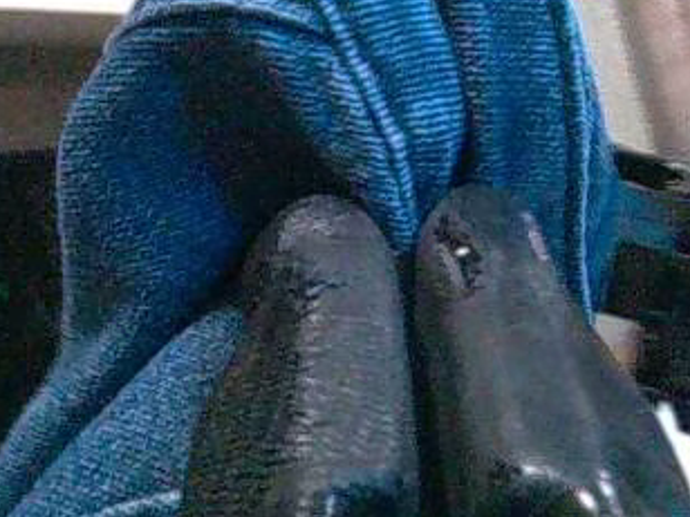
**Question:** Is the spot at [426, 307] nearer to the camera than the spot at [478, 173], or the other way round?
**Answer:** The spot at [426, 307].

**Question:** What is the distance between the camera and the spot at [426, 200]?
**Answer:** 9.6 cm.

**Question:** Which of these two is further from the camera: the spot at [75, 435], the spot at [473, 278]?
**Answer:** The spot at [75, 435].

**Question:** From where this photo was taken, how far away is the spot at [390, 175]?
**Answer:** 9.2 cm.

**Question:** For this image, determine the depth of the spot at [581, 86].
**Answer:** 10.5 cm.

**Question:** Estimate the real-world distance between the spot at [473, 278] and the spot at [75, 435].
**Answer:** 5.5 cm.

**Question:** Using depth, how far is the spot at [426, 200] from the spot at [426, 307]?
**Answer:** 2.0 cm.

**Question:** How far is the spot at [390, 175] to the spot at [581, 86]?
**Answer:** 2.9 cm.

